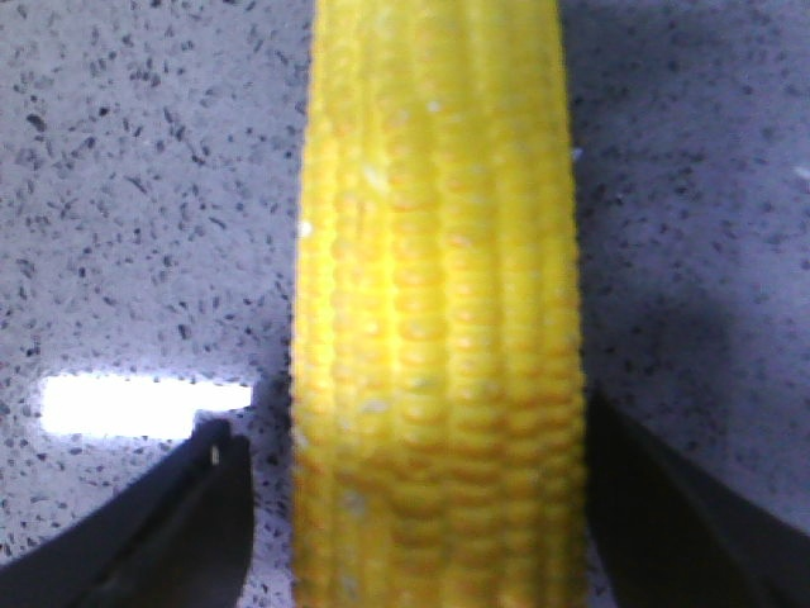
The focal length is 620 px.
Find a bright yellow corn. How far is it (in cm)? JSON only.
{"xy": [437, 411], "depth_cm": 9.0}
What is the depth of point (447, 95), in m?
0.092
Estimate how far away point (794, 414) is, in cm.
13.5
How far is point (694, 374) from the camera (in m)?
0.135
